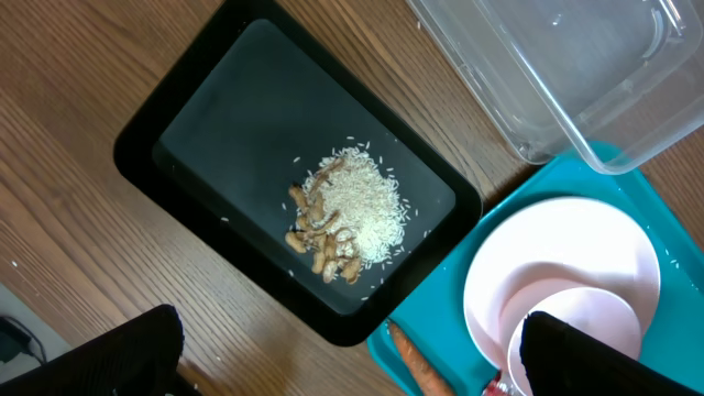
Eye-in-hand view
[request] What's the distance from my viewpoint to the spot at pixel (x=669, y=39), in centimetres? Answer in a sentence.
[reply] The camera is 31.6 cm from the spot at pixel (x=669, y=39).
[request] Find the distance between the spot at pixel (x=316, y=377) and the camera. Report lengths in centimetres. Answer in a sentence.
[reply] It's roughly 37.0 cm from the lens.
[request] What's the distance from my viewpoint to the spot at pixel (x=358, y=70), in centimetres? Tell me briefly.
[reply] Depth: 32.0 cm.
